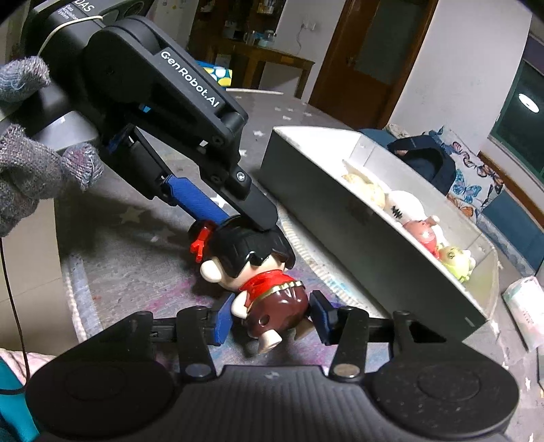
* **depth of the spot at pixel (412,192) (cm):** 32.6
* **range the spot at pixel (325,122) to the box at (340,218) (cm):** 49.3
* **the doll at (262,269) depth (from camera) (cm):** 14.7
